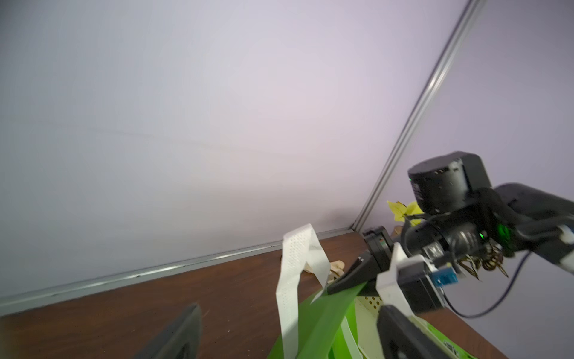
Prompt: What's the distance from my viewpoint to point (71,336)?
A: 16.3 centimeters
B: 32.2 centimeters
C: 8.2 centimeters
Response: B: 32.2 centimeters

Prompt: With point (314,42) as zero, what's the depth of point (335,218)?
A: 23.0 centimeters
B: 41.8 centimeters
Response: B: 41.8 centimeters

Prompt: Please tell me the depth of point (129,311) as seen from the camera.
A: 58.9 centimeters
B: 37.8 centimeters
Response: B: 37.8 centimeters

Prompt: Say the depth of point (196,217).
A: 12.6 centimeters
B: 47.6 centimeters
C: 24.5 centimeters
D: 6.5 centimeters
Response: B: 47.6 centimeters

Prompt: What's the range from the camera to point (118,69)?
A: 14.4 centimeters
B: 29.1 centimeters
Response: B: 29.1 centimeters

